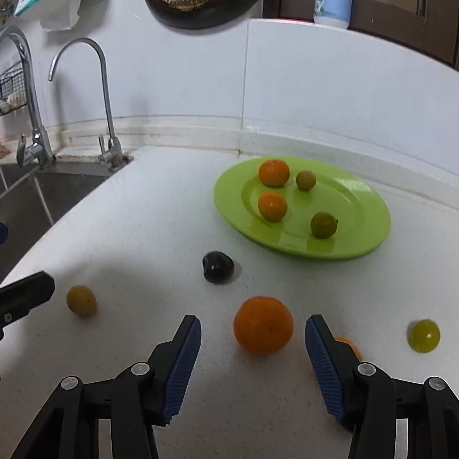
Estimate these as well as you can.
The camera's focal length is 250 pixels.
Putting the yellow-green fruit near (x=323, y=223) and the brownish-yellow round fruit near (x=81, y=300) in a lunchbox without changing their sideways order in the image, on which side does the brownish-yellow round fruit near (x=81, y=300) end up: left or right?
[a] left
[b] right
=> [a] left
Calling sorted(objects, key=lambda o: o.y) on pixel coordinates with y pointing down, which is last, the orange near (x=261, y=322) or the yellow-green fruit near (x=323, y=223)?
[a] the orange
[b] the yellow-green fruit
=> [a] the orange
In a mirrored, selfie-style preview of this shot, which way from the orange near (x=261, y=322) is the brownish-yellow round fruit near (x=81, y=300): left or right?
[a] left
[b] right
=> [b] right
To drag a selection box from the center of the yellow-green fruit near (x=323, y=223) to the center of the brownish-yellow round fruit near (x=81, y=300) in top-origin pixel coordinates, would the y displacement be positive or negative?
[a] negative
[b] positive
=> [b] positive
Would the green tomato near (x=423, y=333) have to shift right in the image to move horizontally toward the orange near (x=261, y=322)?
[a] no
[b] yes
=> [a] no
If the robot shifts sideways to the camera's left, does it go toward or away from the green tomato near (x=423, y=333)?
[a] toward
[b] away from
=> [b] away from
